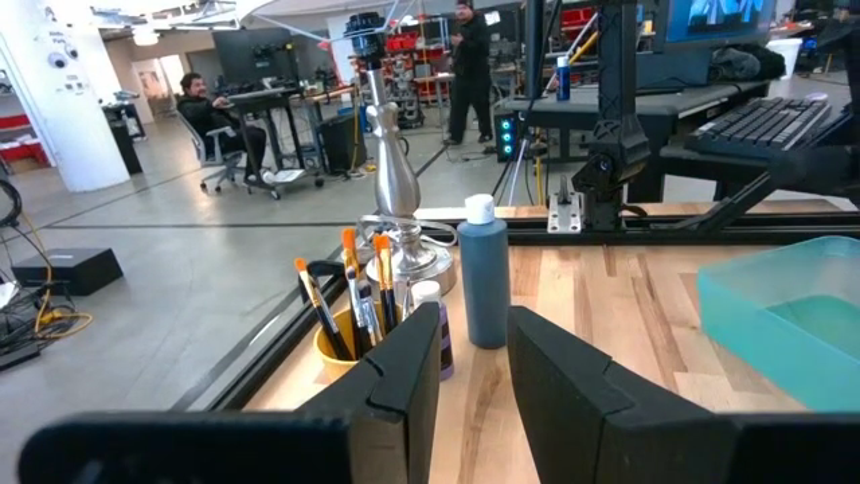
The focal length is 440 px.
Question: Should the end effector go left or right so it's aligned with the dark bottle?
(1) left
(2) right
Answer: 2

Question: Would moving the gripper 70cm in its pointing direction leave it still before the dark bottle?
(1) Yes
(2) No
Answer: 2

